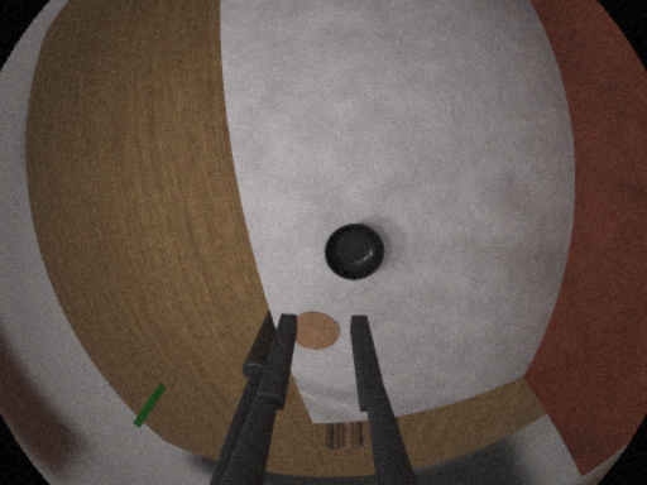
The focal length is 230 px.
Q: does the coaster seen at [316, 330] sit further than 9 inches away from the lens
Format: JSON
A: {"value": true}
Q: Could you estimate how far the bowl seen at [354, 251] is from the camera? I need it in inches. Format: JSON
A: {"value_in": 15.2}
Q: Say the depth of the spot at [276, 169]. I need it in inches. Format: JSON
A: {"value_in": 14.0}
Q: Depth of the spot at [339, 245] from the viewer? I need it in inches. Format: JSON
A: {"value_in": 15.2}
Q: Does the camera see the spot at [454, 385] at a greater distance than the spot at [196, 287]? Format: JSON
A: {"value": false}
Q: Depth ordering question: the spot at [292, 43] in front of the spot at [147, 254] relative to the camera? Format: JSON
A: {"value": true}
